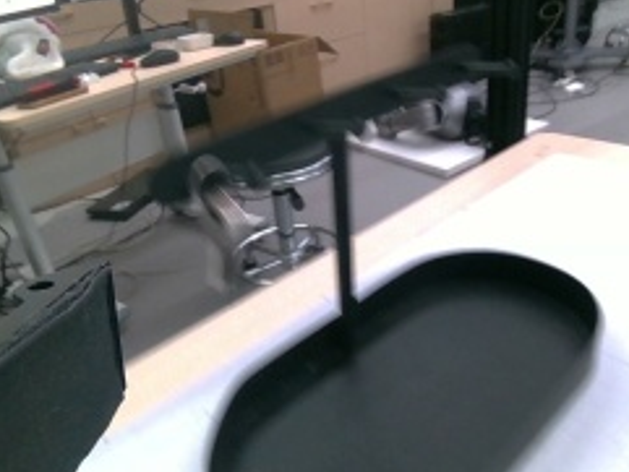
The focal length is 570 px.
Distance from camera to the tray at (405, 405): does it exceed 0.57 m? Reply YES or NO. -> NO
